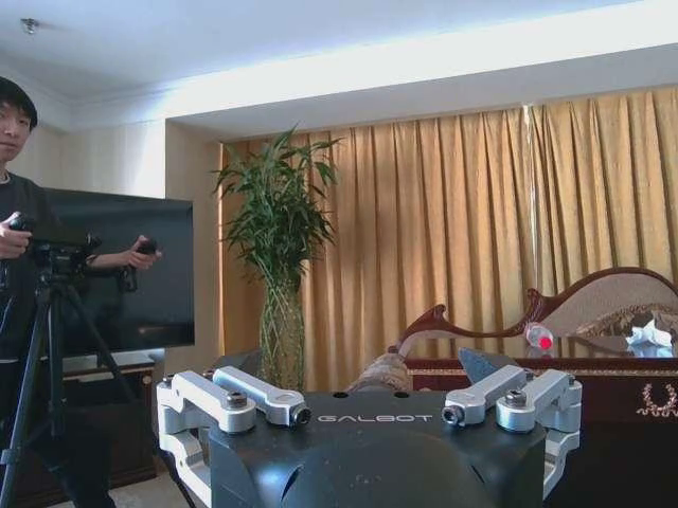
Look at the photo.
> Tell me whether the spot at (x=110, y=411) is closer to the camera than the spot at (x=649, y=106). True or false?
true
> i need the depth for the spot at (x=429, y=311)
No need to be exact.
2.7 meters
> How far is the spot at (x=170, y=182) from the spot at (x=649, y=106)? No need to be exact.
3.5 meters
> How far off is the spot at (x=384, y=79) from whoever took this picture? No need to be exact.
2.6 meters
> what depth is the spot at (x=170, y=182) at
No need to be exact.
2.9 meters
